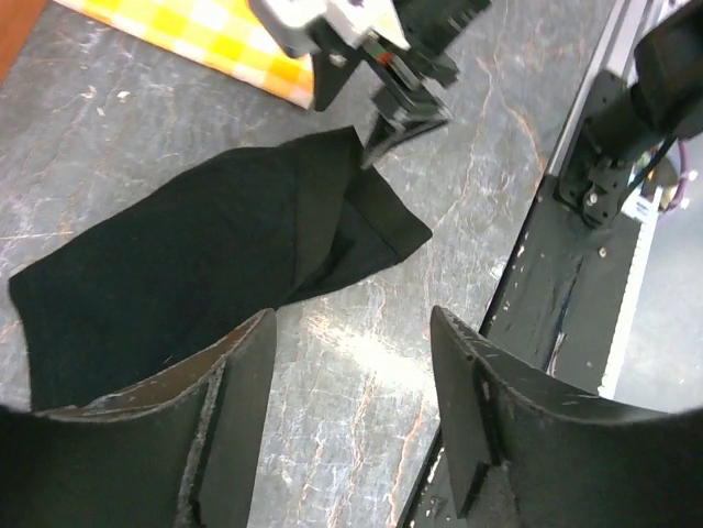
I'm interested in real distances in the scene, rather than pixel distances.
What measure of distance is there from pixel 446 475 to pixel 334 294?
0.522 feet

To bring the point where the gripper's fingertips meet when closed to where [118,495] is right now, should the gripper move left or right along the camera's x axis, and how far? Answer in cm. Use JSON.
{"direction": "left", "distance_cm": 3.0}

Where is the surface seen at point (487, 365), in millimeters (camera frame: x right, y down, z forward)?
(28, 22, 93)

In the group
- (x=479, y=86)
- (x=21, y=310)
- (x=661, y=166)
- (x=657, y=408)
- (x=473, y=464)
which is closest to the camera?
(x=473, y=464)

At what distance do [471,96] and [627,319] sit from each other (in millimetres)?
264

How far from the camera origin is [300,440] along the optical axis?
0.301m

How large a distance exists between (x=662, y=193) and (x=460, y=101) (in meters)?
0.245

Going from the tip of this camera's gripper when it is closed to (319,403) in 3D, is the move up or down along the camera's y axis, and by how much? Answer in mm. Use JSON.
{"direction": "down", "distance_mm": 81}

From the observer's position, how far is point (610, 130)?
41.7cm

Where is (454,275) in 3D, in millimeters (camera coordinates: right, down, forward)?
(83, 8, 371)

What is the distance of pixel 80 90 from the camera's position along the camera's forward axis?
1.104ft

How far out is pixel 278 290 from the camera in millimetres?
312

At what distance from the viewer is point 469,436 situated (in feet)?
0.318

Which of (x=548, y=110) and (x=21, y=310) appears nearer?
(x=21, y=310)

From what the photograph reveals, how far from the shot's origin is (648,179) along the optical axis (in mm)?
466

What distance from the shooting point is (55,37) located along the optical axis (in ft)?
1.132

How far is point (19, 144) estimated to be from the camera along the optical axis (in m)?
0.313

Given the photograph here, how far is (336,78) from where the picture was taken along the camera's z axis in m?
0.315

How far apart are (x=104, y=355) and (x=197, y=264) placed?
0.085m

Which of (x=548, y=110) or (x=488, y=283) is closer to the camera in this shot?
(x=488, y=283)

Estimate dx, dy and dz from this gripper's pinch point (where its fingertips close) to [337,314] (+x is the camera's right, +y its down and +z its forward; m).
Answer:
(-0.014, 0.019, 0.186)

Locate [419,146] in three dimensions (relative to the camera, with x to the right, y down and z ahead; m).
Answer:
(0.057, -0.111, 0.402)

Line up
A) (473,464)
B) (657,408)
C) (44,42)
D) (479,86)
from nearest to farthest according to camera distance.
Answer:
(473,464) < (44,42) < (657,408) < (479,86)

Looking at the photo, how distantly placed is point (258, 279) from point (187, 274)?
0.052m

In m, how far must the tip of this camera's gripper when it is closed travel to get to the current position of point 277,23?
0.127

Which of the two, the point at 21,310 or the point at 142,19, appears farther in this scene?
the point at 142,19

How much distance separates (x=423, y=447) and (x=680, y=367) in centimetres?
26.7
